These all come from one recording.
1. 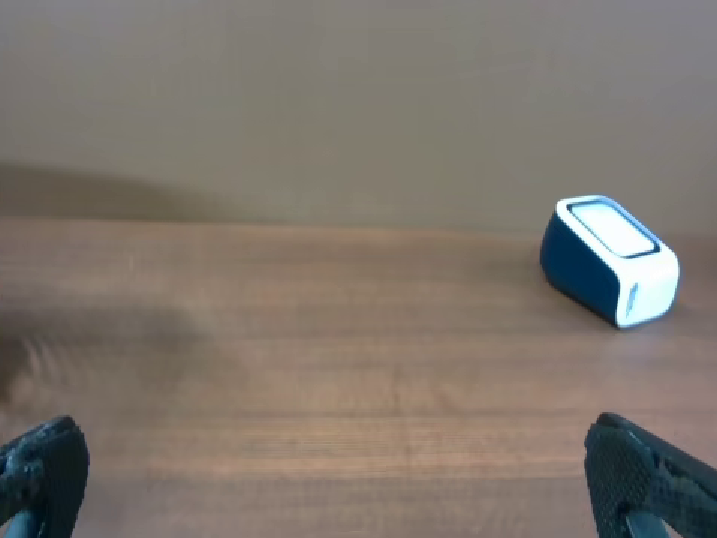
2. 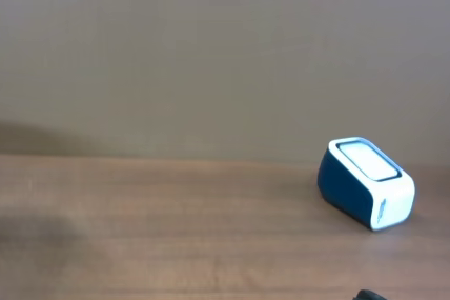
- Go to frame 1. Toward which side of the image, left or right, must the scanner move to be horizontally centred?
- Left
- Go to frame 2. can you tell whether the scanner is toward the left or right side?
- Right
